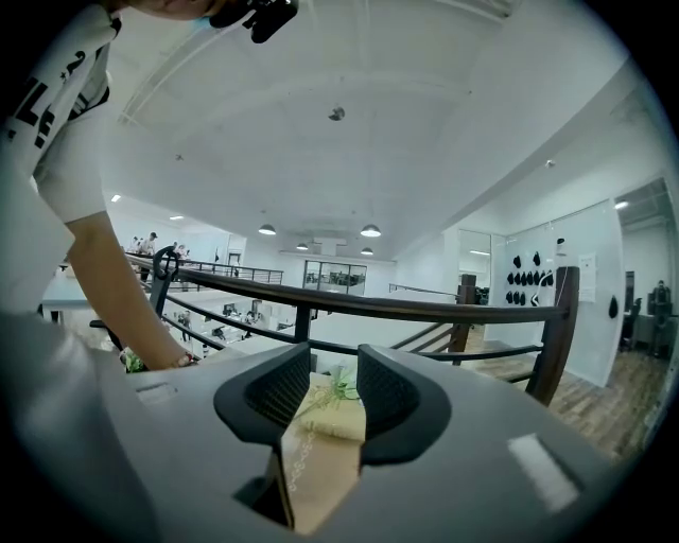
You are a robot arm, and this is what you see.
Prompt: Give me the range from the camera to the point at x=435, y=328. Roughly is fine.
Response: 1.9 meters

Prompt: The point at x=435, y=328 to the point at x=212, y=299, how far? Roughly is fine.
Response: 5.3 meters

Prompt: Give the depth of the point at x=344, y=123 relative to the camera. Roughly is fine.
Response: 2.0 meters

Prompt: Depth reading at the point at x=237, y=146? Roughly is fine.
Response: 2.4 meters

Prompt: Could you work out the distance between the point at x=344, y=123 and the point at x=237, y=146? Roughly is fine.
Response: 2.1 meters

Prompt: Find the depth of the point at x=307, y=265. Roughly is fine.
Response: 6.0 meters

Prompt: Which one is closer up, the point at x=321, y=186 or the point at x=288, y=215?
Response: The point at x=321, y=186

Prompt: How far back from the lens is the point at x=212, y=299? Roughly is fine.
Response: 3.9 meters

